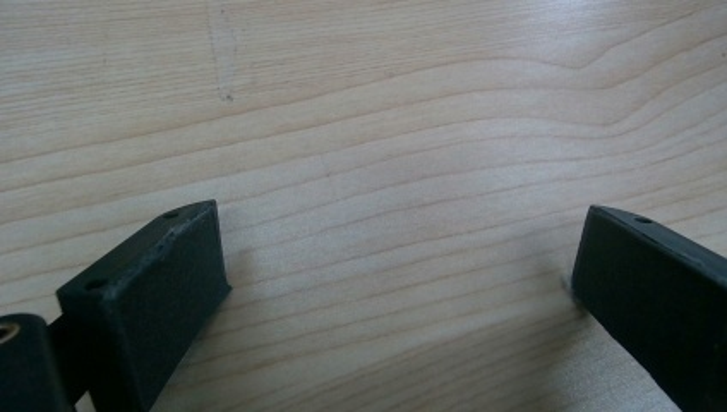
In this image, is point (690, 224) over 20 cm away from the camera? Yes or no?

no

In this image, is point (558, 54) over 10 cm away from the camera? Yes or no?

yes

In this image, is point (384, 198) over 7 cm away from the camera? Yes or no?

yes

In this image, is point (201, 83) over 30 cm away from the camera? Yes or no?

no

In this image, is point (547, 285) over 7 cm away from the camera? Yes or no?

yes

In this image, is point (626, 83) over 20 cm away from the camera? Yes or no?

no

